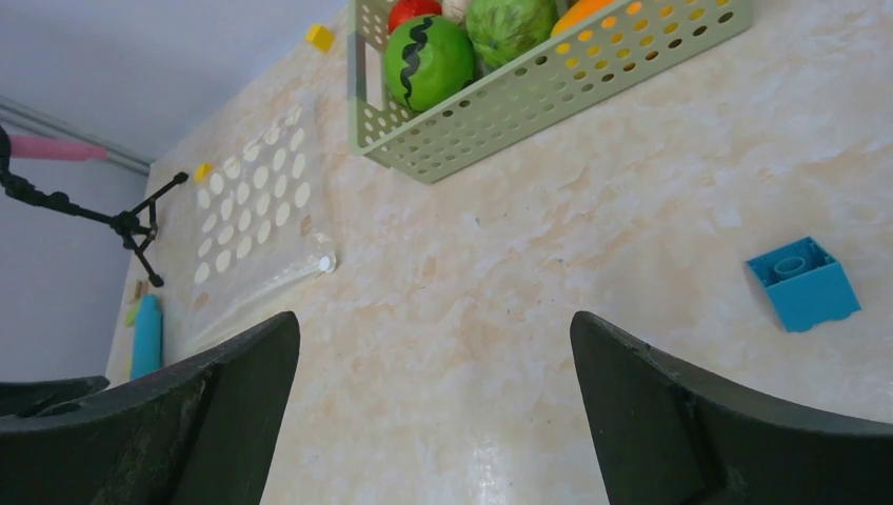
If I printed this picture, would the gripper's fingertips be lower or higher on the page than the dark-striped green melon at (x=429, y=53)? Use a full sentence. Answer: The gripper's fingertips are lower in the picture.
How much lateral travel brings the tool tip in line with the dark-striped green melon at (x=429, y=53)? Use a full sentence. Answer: To line the gripper up with the dark-striped green melon at (x=429, y=53), it needs to move 1.0 centimetres left.
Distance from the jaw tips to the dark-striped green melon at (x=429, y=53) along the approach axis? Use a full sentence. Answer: The axial distance from the jaws to the dark-striped green melon at (x=429, y=53) is 27.8 centimetres.
